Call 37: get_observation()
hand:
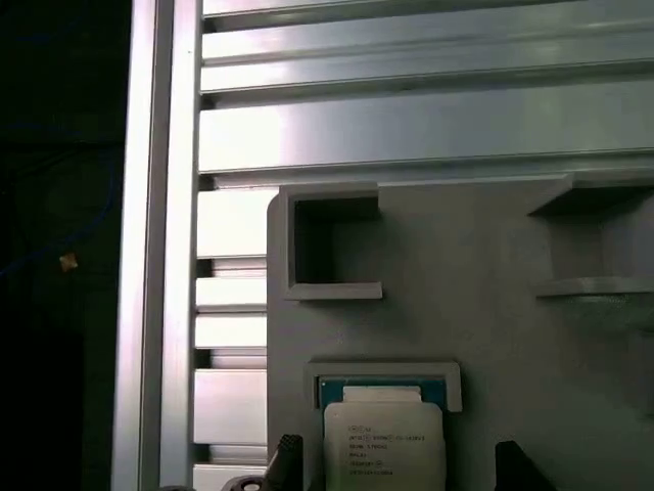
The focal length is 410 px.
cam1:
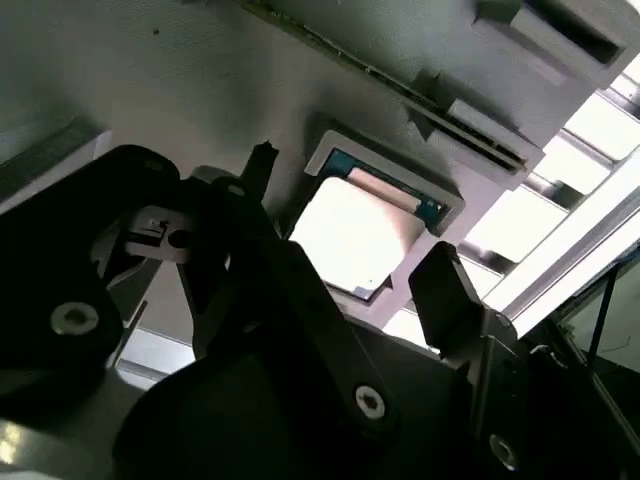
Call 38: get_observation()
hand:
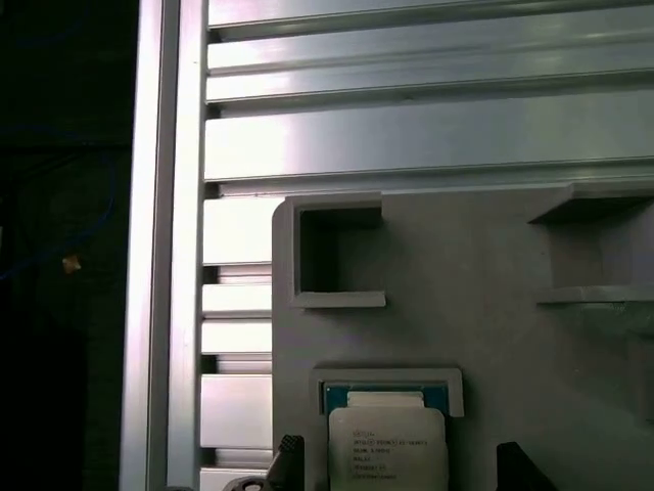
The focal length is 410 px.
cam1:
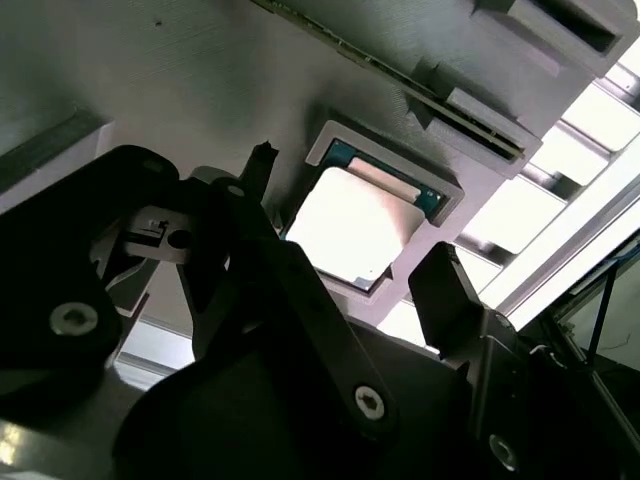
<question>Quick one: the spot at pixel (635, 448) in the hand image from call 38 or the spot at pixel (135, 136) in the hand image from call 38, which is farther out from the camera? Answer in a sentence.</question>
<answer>The spot at pixel (135, 136) in the hand image from call 38, it's more distant.</answer>
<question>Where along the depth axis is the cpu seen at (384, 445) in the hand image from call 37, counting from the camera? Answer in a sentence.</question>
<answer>It's about 13.7 cm away.</answer>
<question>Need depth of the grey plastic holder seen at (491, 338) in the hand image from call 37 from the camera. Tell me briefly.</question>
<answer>Looks like 15.5 cm.</answer>
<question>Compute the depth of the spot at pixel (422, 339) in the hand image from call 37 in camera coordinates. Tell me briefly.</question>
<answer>Looks like 15.7 cm.</answer>
